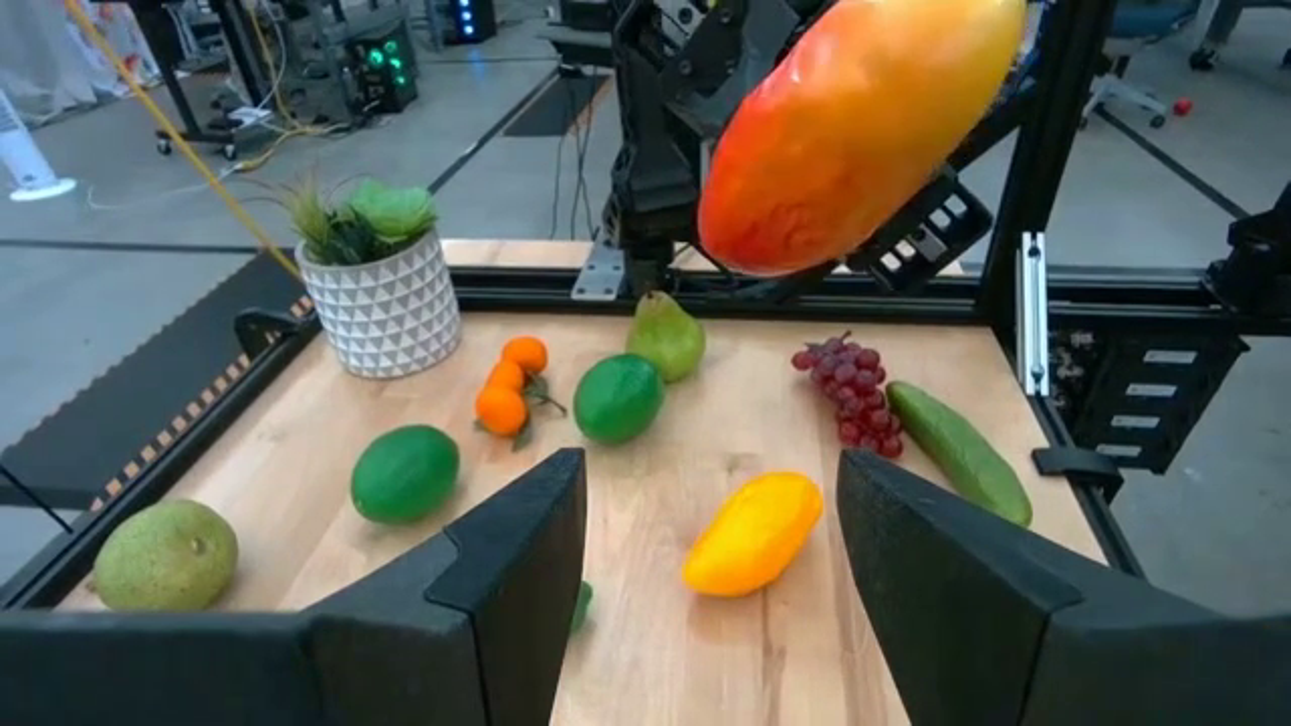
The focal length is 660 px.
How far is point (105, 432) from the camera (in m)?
1.91
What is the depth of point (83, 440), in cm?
189.1
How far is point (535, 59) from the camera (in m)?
5.24
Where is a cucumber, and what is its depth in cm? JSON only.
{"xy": [971, 462], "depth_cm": 47.7}
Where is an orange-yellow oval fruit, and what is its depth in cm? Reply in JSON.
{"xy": [850, 124], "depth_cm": 17.2}
